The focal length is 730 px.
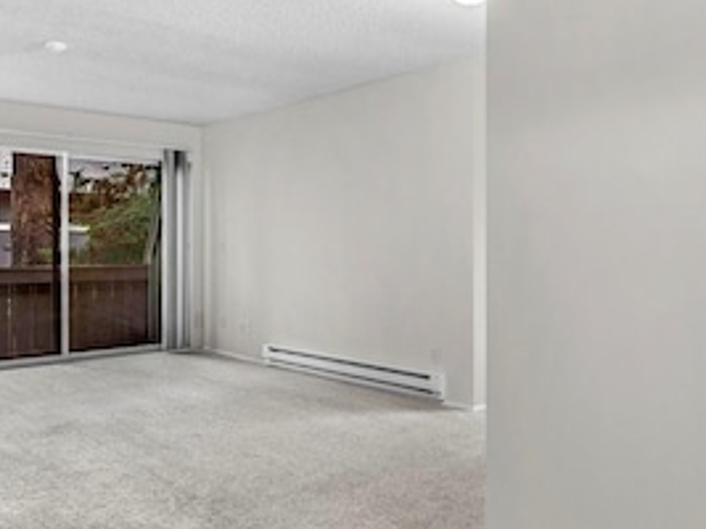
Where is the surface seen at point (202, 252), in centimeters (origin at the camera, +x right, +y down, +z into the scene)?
(-152, -12, 837)

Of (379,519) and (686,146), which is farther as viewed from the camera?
(379,519)

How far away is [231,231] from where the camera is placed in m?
7.97

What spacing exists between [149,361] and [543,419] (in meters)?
6.39

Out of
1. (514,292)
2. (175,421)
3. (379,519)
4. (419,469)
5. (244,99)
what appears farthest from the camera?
(244,99)

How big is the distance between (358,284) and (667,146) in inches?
191

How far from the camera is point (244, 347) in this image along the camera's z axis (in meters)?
7.79

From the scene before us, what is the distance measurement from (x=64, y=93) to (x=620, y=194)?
6.21 meters

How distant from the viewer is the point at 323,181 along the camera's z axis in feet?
21.7

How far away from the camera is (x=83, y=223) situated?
7.94 m

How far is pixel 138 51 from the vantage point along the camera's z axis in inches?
208

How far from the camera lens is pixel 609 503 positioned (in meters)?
1.55

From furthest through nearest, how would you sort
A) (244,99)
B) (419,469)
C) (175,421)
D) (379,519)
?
(244,99), (175,421), (419,469), (379,519)

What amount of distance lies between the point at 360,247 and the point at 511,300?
4.38 m

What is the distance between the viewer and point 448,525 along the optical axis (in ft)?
9.74

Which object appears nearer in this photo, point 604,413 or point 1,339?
point 604,413

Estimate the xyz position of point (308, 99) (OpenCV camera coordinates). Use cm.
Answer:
(-33, -148, 679)

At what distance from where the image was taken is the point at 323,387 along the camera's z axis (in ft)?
19.9

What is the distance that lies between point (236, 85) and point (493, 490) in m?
5.02

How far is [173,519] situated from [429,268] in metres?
2.79

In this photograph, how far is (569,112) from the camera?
1.64 meters

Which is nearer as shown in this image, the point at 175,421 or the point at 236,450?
the point at 236,450

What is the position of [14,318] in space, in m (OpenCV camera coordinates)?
(-3.10, 0.53, 7.79)
